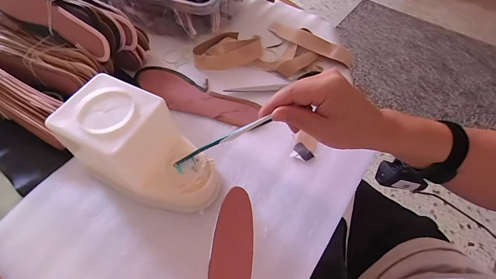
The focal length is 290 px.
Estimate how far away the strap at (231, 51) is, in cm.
55.7
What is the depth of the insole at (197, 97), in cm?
50.7
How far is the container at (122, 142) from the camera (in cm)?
37.5
